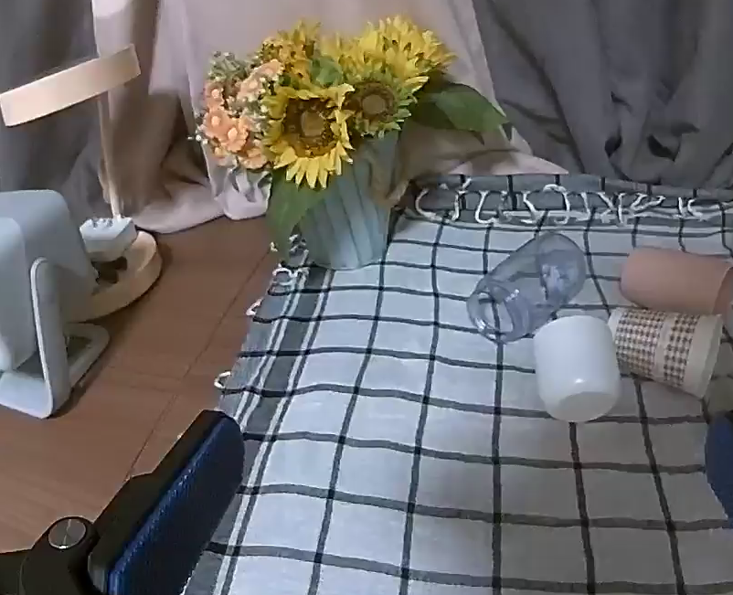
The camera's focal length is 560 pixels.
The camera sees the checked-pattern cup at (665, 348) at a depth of 40 centimetres.
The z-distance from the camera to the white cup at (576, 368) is 39 centimetres.
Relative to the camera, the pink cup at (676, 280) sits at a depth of 46 centimetres.
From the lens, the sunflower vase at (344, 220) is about 60 centimetres away.
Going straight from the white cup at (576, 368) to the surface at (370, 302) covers 25 centimetres.
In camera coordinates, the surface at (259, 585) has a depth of 33 centimetres.
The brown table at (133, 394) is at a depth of 51 centimetres.
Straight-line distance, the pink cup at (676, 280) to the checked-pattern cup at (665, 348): 10 centimetres.
